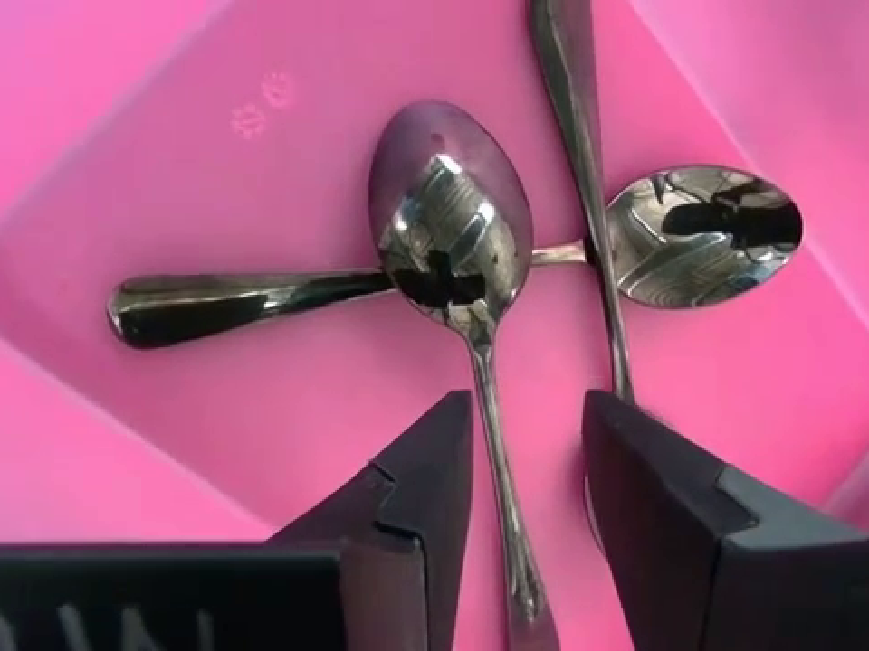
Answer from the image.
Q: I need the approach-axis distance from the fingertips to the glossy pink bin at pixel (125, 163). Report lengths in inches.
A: 1.6 inches
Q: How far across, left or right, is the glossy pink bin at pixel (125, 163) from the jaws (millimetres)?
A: left by 92 millimetres
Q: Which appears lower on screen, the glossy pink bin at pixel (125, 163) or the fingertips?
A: the fingertips
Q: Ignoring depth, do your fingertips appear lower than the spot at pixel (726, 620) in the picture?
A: no
